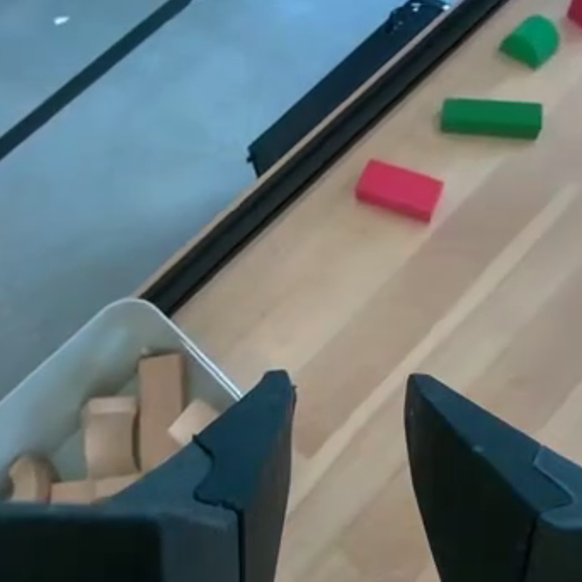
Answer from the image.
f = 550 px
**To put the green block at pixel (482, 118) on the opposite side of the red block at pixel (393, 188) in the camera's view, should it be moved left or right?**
left

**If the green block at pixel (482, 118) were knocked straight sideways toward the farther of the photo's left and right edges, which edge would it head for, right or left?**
left

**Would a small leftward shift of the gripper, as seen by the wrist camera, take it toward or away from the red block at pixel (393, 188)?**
away from

